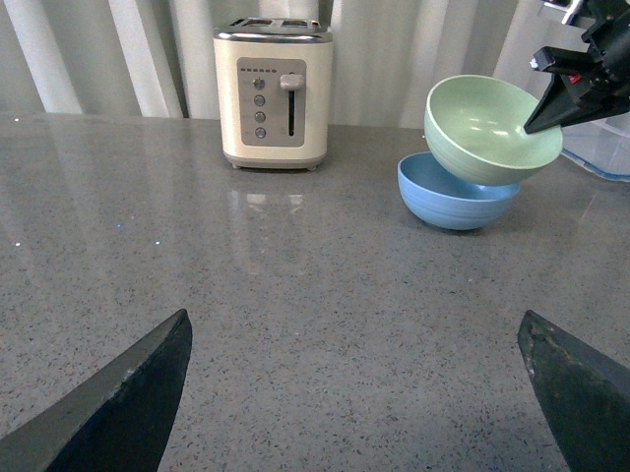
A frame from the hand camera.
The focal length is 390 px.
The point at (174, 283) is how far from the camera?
Its depth is about 0.354 metres.

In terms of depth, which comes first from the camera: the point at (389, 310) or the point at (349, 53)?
Should be the point at (389, 310).

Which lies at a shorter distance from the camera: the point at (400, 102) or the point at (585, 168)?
the point at (585, 168)

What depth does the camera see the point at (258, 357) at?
Maybe 0.286 metres.

